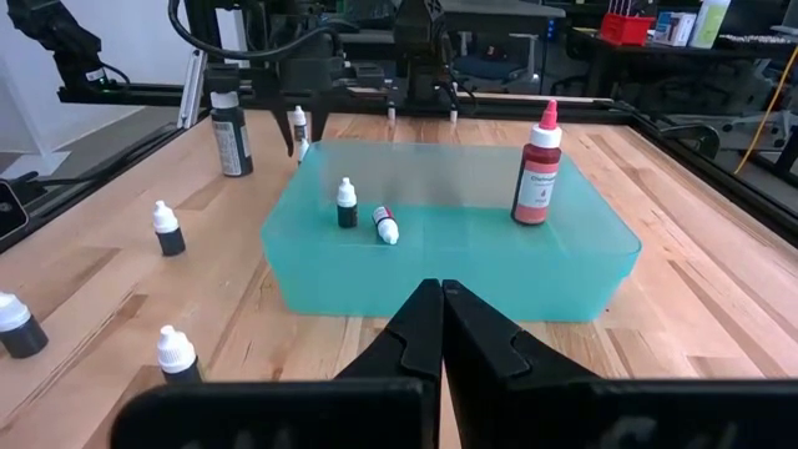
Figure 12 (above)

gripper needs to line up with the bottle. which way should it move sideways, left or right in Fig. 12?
right
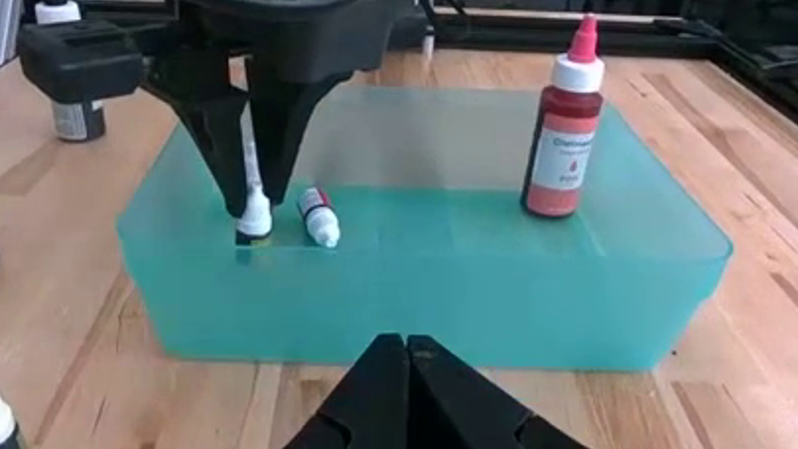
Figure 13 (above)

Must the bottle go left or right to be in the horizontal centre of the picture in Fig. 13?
left
